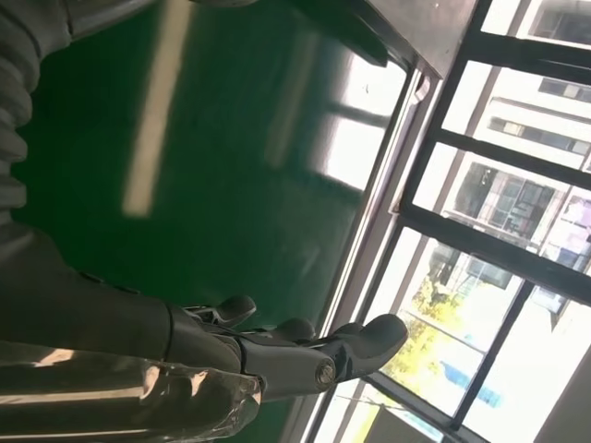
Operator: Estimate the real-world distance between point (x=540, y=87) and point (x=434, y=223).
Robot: 3.4 feet
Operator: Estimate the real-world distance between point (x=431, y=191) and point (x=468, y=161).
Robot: 1.0 feet
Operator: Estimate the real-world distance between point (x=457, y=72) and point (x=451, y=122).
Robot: 1.1 feet
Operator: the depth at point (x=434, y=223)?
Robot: 8.7 feet
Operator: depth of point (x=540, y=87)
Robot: 7.8 feet
